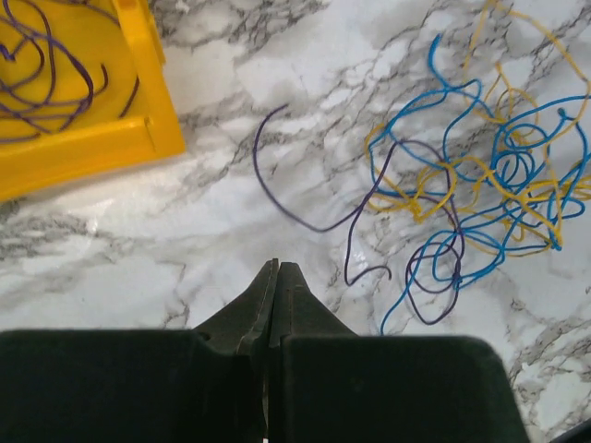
Input: does the camera sit more than 40 centimeters from the surface at (23, 229)
(Y/N)
Output: N
Input: Check which of the surface at (404, 38) and the surface at (50, 77) is farther from the camera.
Output: the surface at (404, 38)
Input: Can you tell me whether the surface at (384, 138) or the surface at (40, 170) is closer to the camera?
Output: the surface at (40, 170)
